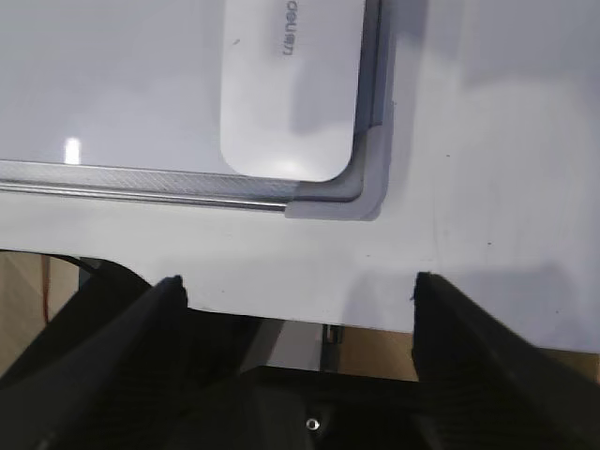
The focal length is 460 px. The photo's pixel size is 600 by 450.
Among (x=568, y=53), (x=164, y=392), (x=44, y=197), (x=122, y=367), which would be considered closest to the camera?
(x=122, y=367)

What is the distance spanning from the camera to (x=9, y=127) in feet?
0.856

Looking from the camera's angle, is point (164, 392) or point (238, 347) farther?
point (238, 347)

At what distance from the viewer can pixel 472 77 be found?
23.5cm

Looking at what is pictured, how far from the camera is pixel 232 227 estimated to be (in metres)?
0.259

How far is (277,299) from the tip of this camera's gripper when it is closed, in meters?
0.142

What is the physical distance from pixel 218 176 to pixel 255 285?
65 mm

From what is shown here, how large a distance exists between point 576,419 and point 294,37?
179 millimetres

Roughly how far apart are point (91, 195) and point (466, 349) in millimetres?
229

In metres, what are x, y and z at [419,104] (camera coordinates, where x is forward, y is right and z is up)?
(0.240, 0.061, 0.054)

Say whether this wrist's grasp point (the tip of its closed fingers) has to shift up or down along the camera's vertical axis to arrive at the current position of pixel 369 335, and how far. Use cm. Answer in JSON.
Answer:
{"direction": "down", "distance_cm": 4.6}

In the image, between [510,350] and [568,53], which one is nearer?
[510,350]

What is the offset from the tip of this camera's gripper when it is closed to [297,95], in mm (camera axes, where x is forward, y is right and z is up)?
(85, -1, 76)

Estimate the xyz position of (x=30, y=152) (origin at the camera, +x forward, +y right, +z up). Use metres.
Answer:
(0.260, -0.153, 0.031)

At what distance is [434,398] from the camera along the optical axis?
107mm

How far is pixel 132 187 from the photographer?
10.05 inches

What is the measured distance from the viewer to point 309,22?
0.201 metres

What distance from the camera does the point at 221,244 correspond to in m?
0.261

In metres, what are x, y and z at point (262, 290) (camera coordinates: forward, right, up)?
(0.261, -0.022, -0.047)

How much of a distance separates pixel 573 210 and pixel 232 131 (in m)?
0.175

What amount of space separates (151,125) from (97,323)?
0.129 metres

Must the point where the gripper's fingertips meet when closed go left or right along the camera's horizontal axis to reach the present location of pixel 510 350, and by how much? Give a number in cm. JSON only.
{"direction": "right", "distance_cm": 3.8}

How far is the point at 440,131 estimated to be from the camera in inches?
9.46

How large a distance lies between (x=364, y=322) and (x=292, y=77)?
0.137m

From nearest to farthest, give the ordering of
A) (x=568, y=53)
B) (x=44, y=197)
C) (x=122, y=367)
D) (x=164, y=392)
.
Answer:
1. (x=122, y=367)
2. (x=164, y=392)
3. (x=568, y=53)
4. (x=44, y=197)

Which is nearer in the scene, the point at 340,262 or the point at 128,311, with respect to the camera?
the point at 128,311

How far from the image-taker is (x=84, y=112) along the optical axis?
10.05 inches
